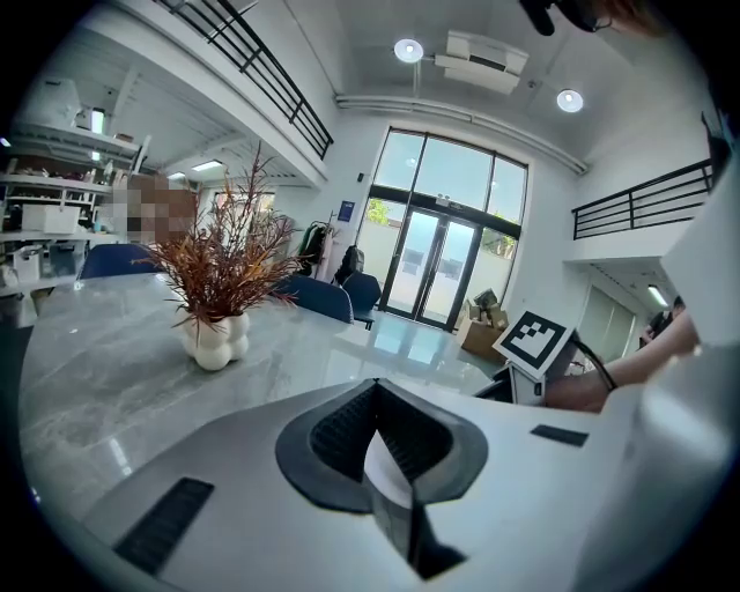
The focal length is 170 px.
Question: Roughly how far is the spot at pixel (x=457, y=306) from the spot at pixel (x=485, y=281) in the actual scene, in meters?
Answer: 0.794 m

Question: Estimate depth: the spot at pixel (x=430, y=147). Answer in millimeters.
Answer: 3056 mm

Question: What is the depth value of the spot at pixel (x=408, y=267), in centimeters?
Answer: 348.9 cm

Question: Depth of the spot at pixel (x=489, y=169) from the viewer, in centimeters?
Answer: 291.9 cm

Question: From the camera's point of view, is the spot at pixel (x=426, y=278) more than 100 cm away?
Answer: Yep

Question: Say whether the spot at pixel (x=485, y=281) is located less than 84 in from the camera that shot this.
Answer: Nope

